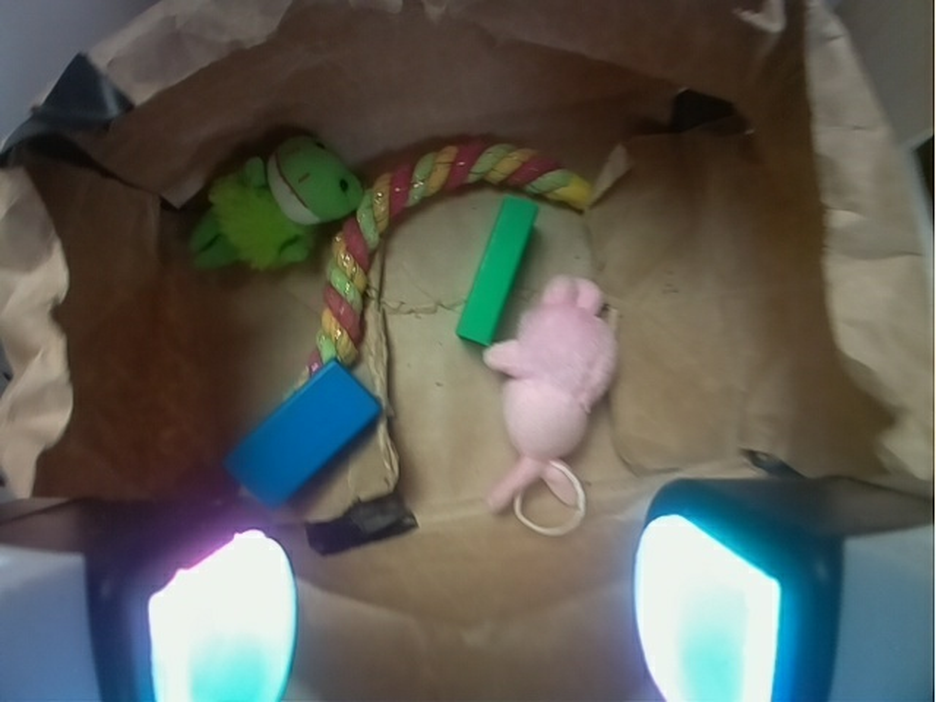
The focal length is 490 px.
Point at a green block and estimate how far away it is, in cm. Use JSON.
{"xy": [497, 269], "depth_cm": 19.7}
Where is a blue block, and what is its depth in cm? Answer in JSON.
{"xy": [303, 432], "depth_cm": 19.8}
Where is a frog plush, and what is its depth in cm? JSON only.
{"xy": [280, 198], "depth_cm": 19.8}
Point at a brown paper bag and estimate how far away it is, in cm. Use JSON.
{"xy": [730, 278], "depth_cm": 21.1}
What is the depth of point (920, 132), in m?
0.18
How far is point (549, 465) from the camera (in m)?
0.20
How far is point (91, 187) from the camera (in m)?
0.16
